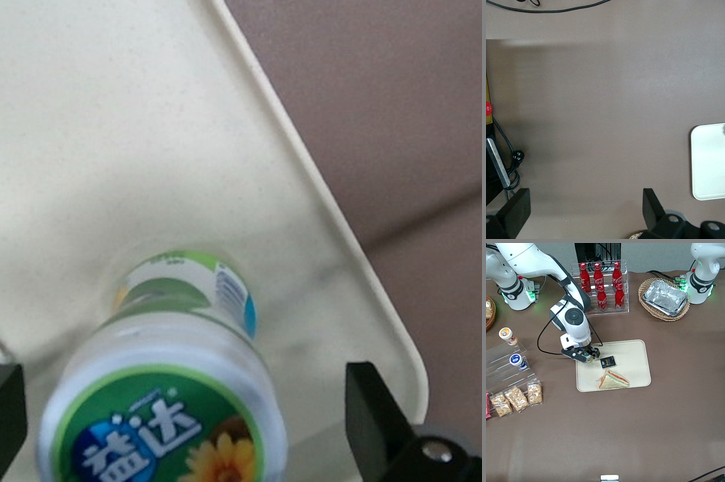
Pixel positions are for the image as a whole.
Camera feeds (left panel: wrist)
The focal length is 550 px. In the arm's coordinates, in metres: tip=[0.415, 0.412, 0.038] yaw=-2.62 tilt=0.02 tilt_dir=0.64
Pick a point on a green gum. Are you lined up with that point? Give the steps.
Green gum: at (163, 449)
Spot straight below the gripper: (190, 368)
Gap right in the image ≈ -0.003 m
Gap up in the image ≈ 0.001 m
Image right, in the arm's axes = (cos(yaw), sin(yaw)) = (cos(-2.62), sin(-2.62)) = (-0.867, -0.498)
Image up, in the arm's axes = (-sin(yaw), cos(yaw)) = (0.498, -0.867)
Move = gap right * image right + gap up * image up = -0.003 * (-0.867, -0.498) + 0.001 * (0.498, -0.867) = (0.003, 0.001) m
Goal = tip + move = (0.415, 0.412) + (0.003, 0.001) = (0.418, 0.413) m
Distance to move = sqrt(0.003^2 + 0.001^2) = 0.003 m
Lined up (within 0.02 m)? 0.003 < 0.02, so yes
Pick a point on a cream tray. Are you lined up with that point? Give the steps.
Cream tray: at (48, 110)
Spot straight below the gripper: (190, 368)
Gap right in the image ≈ -0.051 m
Gap up in the image ≈ 0.074 m
Image right, in the arm's axes = (cos(yaw), sin(yaw)) = (cos(-2.62), sin(-2.62)) = (-0.867, -0.498)
Image up, in the arm's axes = (-sin(yaw), cos(yaw)) = (0.498, -0.867)
Move = gap right * image right + gap up * image up = -0.051 * (-0.867, -0.498) + 0.074 * (0.498, -0.867) = (0.081, -0.039) m
Goal = tip + move = (0.415, 0.412) + (0.081, -0.039) = (0.496, 0.373) m
Distance to move = sqrt(0.081^2 + (-0.039)^2) = 0.090 m
Lined up (within 0.02 m)? 0.090 >= 0.02, so no
